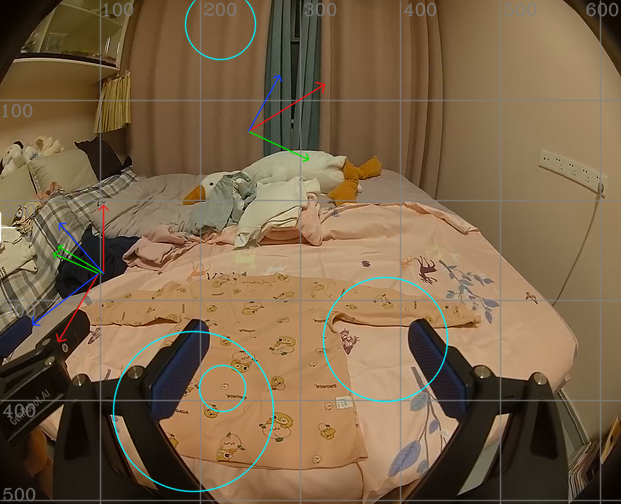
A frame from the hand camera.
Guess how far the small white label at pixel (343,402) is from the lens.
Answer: 31.1cm
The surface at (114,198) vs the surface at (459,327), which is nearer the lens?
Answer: the surface at (459,327)
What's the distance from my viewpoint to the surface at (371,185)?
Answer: 123.6cm
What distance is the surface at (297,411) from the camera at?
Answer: 29.7cm
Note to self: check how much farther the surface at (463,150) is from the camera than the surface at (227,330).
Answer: 81.1cm
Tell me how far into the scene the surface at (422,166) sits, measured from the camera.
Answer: 157.4cm
